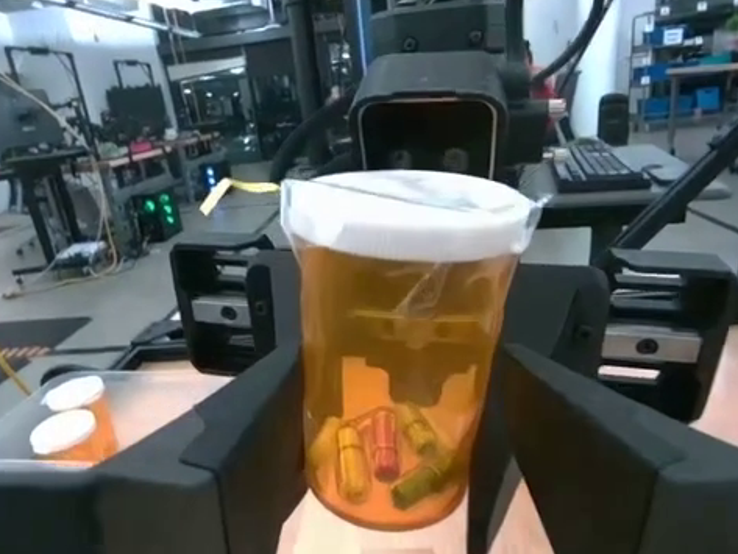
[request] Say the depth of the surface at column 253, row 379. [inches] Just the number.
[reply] 3.4
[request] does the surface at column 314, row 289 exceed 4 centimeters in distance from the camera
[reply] Yes
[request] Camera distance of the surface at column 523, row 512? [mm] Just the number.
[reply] 349
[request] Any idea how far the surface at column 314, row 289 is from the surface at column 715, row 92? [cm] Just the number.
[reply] 626.9
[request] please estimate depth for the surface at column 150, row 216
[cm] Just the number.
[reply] 442.3
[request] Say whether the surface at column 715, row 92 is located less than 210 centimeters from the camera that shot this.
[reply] No
